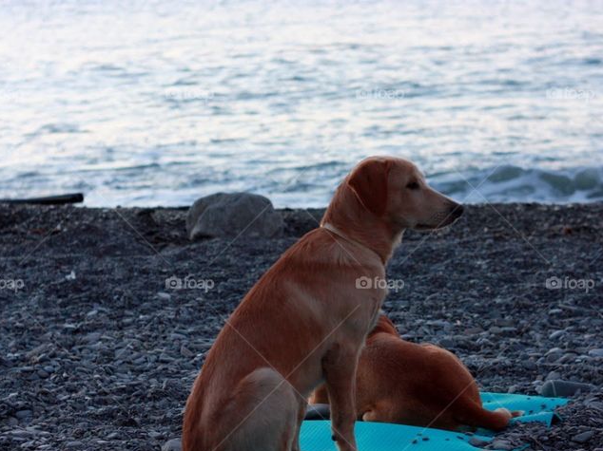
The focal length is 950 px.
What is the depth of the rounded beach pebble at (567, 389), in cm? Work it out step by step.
Edge pixels: (539, 387), (590, 389)
Actual span ~ 37.2 cm
Span in pixels = sqrt((590 - 539)**2 + (389 - 387)**2) = 51 px
Depth = focal length * actual span / span in pixels = 950 * 37.2 / 51 = 692.9 cm
